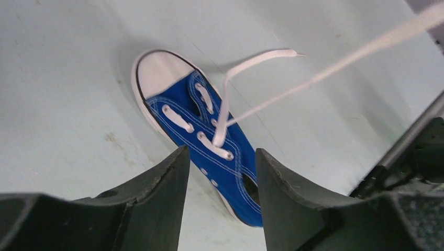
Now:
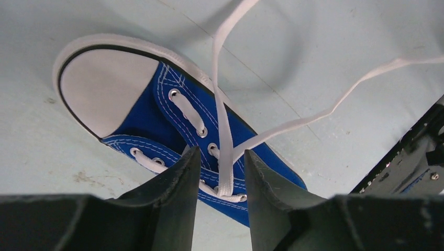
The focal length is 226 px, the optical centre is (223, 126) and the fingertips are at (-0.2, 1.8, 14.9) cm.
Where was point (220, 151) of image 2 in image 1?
[218, 124]
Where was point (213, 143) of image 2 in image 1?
[215, 119]
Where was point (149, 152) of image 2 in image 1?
[175, 109]
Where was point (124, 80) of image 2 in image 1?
[176, 68]
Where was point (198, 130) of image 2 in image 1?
[208, 109]
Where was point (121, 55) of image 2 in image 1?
[178, 59]
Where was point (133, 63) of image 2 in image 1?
[182, 64]
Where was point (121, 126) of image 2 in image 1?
[163, 92]
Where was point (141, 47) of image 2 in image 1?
[187, 60]
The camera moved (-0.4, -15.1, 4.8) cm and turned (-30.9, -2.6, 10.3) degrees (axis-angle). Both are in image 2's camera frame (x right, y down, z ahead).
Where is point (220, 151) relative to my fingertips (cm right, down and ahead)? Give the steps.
Match in image 1: (218, 124)
Lens distortion: small
With the camera's turn undone = (218, 124) rotated by (30.9, 2.6, -10.3) degrees = (216, -11)
Shift in y = -11 - 151 = -162 px
Pixels from centre = -11 - 126 = -137 px
Depth = (focal length * move down - pixels from centre * move ahead) / shift = (226 * (-15.1) - (-137) * 4.8) / (-162) = (-3412.6 - (-657.6)) / (-162) = -2755 / (-162) = 17.0 cm
Right of the camera = (x - centre x) * depth / focal length = (220 - 223) * 17.0 / 226 = -0.2 cm
Down from the camera = (y - centre y) * depth / focal length = (151 - 126) * 17.0 / 226 = 1.9 cm
From the fingertips = (right, down, depth) - fingertips = (-0.2, 1.9, 17.0) - (-0.2, 1.8, 14.9) = (0.0, 0.1, 2.1) cm
If I closed now, would that point be between the fingertips? maybe
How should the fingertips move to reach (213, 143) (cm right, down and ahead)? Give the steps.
Match in image 1: (215, 119)
Lens distortion: small
With the camera's turn undone = (215, 119) rotated by (30.9, 2.6, -10.3) degrees = (211, -17)
Shift in y = -17 - 143 = -160 px
Pixels from centre = -17 - 126 = -143 px
Depth = (focal length * move down - pixels from centre * move ahead) / shift = (226 * (-15.1) - (-143) * 4.8) / (-160) = (-3412.6 - (-686.4)) / (-160) = -2726.2 / (-160) = 17.0 cm
Right of the camera = (x - centre x) * depth / focal length = (213 - 223) * 17.0 / 226 = -0.8 cm
Down from the camera = (y - centre y) * depth / focal length = (143 - 126) * 17.0 / 226 = 1.3 cm
From the fingertips = (right, down, depth) - fingertips = (-0.8, 1.3, 17.0) - (-0.2, 1.8, 14.9) = (-0.6, -0.5, 2.1) cm
If I closed now, would that point be between the fingertips? no
